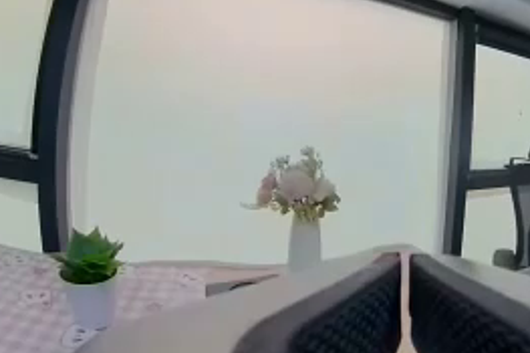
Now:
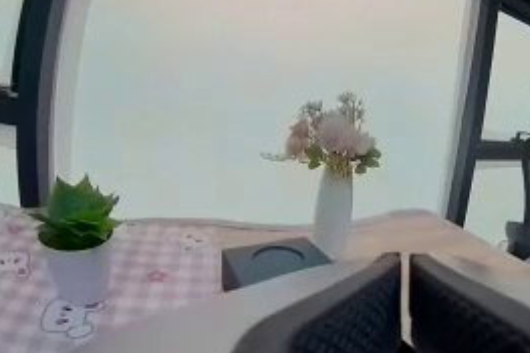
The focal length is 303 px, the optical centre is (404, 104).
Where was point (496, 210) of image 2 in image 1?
[488, 239]
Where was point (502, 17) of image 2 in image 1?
[481, 49]
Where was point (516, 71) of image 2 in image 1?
[500, 100]
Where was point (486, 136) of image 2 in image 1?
[476, 165]
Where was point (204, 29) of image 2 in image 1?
[198, 90]
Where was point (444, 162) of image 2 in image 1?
[436, 195]
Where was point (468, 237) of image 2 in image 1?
hidden
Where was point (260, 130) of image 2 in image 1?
[254, 177]
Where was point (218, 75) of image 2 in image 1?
[213, 131]
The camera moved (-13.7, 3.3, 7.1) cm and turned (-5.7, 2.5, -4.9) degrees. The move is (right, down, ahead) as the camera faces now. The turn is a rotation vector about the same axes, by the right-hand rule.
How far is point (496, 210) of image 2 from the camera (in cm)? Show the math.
Same point in image 1: (488, 239)
Lens distortion: too large to triangulate
Estimated depth ≈ 163.1 cm
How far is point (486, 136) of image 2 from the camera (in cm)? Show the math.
Same point in image 1: (476, 165)
Lens distortion: small
With the camera's turn undone = (476, 165) rotated by (5.7, -2.5, 4.9) degrees = (457, 139)
Parallax in x = 457 − 486 = -29 px
Pixels from centre = 457 − 404 = 53 px
Depth = (focal length × move right − pixels from centre × move ahead) / parallax = (303 × (-13.7) − 53 × 7.1) / (-29) = (-4151.1 − 376.3) / (-29) = -4527.4 / (-29) = 156.1 cm
